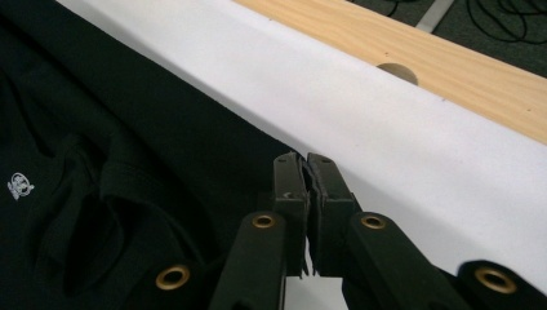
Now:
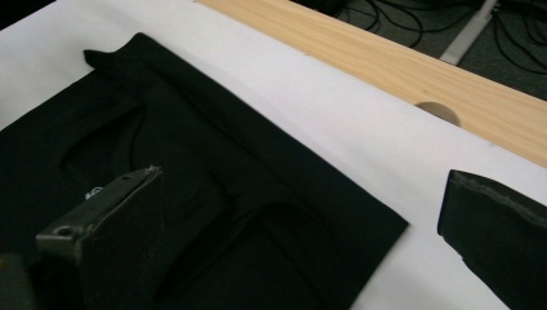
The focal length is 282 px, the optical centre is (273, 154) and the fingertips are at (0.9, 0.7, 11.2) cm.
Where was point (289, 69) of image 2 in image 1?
[253, 33]
